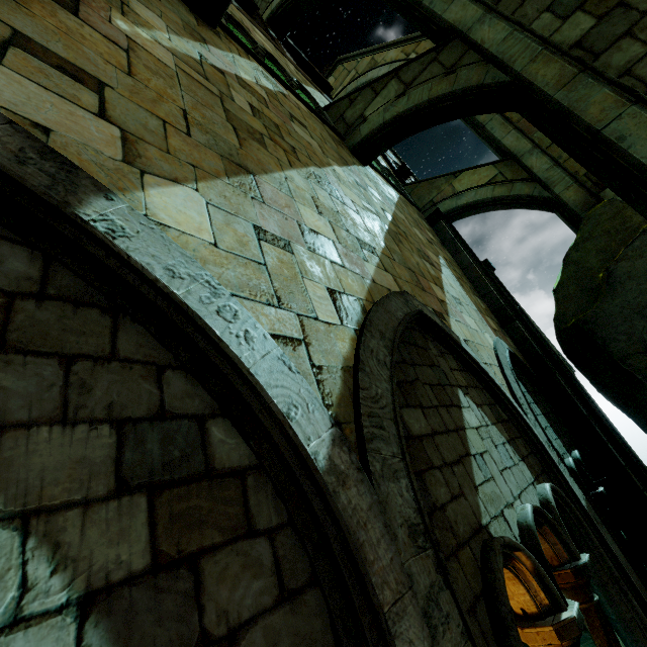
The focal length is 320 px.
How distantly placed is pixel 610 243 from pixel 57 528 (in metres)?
9.46

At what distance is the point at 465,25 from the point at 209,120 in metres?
6.18

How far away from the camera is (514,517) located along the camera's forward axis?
2.76 meters

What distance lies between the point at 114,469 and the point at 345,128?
29.1 ft

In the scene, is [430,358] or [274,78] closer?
[430,358]

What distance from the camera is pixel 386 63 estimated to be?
13.4 m

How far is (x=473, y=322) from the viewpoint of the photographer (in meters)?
6.27

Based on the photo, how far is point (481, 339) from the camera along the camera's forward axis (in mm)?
5918

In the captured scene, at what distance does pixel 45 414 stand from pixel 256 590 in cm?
88

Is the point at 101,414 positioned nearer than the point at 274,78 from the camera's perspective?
Yes

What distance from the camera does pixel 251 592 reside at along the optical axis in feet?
3.53

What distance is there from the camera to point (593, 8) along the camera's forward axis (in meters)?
4.76

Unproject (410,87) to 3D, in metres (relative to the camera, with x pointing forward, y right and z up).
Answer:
(6.86, 1.85, 5.01)

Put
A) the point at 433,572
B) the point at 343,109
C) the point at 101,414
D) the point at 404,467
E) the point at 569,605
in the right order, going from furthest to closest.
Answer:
the point at 343,109, the point at 569,605, the point at 404,467, the point at 433,572, the point at 101,414

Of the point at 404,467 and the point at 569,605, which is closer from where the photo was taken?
the point at 404,467

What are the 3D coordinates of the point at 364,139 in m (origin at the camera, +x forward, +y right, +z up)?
(7.56, 0.96, 4.31)

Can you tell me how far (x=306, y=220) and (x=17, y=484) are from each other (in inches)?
112

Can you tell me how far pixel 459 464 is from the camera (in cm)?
262

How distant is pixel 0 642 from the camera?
690 mm

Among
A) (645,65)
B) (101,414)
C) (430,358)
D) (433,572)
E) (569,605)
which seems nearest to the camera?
(101,414)

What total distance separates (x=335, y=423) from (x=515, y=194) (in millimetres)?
10189

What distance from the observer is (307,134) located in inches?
219

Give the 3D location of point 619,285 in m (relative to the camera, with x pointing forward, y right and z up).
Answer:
(6.13, 5.61, 0.72)
